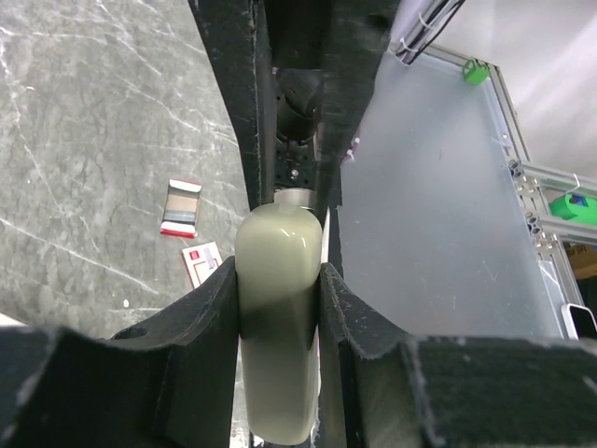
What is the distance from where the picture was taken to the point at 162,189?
1.447 feet

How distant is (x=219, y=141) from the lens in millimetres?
498

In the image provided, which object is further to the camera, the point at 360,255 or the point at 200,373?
the point at 360,255

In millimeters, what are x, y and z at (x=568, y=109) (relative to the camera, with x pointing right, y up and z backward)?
(768, 330, -1022)

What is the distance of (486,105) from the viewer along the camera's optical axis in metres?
0.772

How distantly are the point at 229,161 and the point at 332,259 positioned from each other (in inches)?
7.44

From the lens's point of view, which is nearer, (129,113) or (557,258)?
(129,113)

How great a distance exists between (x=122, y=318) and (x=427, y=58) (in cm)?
75.1

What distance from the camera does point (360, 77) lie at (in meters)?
0.109

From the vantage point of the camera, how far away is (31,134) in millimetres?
412

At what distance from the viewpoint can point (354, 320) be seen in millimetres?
87

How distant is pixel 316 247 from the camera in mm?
122

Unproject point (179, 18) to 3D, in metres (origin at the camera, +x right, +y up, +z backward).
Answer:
(-0.185, 0.326, -0.567)

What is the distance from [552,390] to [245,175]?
4.31 inches

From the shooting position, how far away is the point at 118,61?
1.620ft

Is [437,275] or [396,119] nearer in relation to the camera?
[437,275]

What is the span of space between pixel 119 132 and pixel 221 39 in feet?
1.333

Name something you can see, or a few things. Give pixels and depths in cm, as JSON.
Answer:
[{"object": "small red-and-white cardboard box", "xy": [203, 264], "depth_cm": 41.0}]
